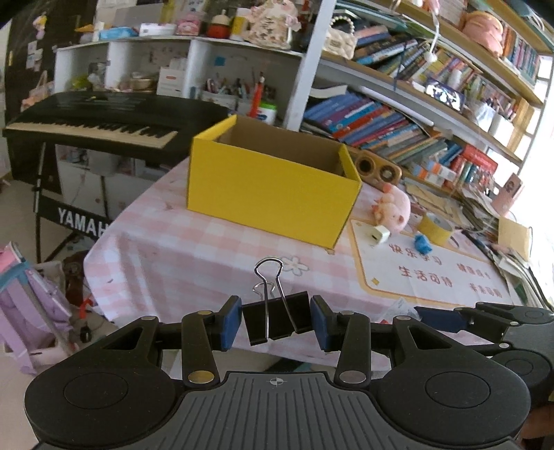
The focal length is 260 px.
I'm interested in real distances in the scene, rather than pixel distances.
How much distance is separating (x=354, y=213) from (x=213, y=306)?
1.077ft

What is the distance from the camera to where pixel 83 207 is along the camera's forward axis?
3.499ft

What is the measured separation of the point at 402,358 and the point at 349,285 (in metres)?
0.280

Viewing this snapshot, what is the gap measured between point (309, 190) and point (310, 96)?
623mm

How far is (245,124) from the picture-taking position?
490 millimetres

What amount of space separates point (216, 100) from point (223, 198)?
2.211 ft

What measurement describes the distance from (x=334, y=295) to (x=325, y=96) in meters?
0.664

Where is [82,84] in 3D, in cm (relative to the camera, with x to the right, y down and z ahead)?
(-88.8, -70.1, 76.1)

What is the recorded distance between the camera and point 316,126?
0.791 metres

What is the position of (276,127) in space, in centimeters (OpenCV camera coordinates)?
(-0.3, -22.4, 48.9)

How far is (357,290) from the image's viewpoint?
335 mm

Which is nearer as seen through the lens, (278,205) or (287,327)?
(287,327)

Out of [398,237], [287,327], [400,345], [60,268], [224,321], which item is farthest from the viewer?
[60,268]

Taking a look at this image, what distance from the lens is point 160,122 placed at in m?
0.615

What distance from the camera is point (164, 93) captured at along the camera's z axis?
0.801 m

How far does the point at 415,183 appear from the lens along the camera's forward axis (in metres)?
0.831

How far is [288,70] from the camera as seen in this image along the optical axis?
86.5cm

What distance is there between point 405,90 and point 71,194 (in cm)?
157.9

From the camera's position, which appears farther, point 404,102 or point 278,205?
point 404,102

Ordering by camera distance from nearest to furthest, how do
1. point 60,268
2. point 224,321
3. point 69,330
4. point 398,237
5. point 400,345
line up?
1. point 400,345
2. point 224,321
3. point 398,237
4. point 69,330
5. point 60,268

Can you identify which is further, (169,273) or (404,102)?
(404,102)

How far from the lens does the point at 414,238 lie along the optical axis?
50.6 centimetres

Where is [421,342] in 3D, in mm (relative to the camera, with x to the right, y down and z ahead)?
(53, 38, 79)
